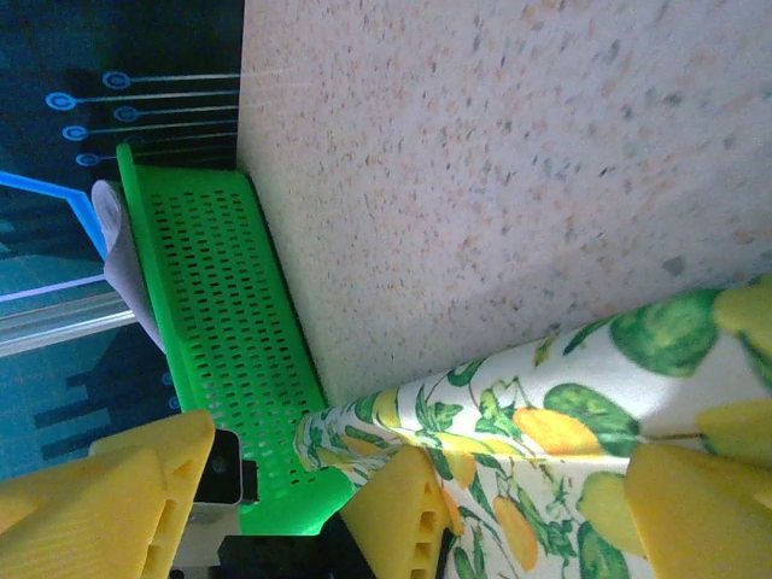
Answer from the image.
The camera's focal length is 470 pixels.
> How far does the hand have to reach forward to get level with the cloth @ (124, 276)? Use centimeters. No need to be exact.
about 22 centimeters
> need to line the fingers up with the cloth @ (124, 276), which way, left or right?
left
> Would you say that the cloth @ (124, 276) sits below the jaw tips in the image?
no
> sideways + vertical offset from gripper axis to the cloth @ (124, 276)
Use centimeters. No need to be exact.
18 centimeters left and 6 centimeters down
